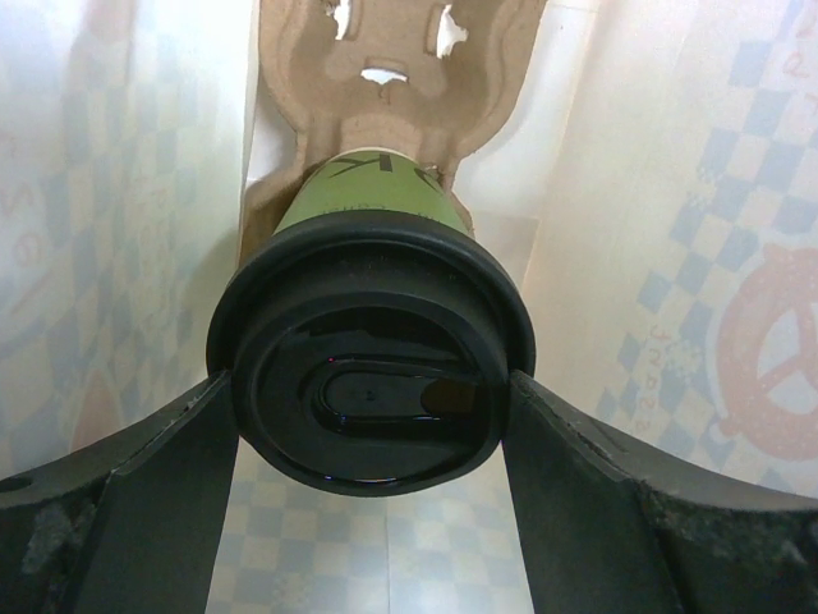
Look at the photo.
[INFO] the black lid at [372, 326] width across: 76mm
